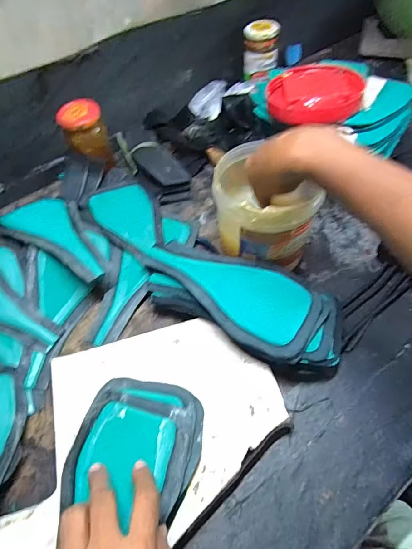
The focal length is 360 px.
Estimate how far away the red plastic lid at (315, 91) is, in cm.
46.0
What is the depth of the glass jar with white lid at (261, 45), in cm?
67.3
